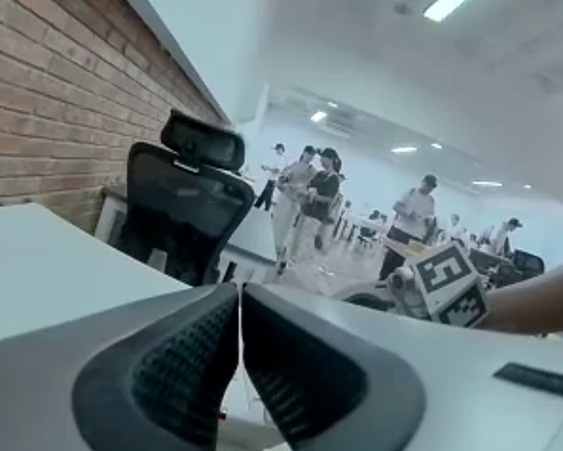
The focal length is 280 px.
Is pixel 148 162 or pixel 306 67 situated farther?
pixel 306 67

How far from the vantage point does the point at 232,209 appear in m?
1.053

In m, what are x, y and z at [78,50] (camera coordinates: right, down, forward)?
(-0.580, -0.475, 0.584)

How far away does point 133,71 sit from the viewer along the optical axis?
3.021 feet

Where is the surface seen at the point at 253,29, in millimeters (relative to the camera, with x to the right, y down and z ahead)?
(-207, -1668, 2058)

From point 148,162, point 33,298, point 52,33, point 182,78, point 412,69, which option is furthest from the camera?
point 412,69

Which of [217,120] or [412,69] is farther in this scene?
[412,69]

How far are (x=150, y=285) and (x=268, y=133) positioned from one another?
404.8 cm

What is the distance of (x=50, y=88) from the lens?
1.829ft

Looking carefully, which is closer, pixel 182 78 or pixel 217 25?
pixel 217 25

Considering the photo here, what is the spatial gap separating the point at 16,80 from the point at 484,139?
4535 millimetres

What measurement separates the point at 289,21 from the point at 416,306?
3.595 m

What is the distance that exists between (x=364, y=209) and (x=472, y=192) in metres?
1.948

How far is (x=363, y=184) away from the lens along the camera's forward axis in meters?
4.595

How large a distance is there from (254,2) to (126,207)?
1.813 m

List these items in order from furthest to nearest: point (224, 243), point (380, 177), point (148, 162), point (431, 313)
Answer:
point (380, 177), point (224, 243), point (148, 162), point (431, 313)

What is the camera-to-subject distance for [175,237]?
1.098 metres

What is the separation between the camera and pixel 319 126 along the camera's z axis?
4358mm

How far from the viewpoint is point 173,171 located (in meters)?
0.977

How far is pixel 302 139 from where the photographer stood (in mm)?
4404

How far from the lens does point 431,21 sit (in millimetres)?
2753

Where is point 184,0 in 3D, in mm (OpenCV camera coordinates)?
(-346, -819, 798)

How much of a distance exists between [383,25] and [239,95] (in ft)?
6.904
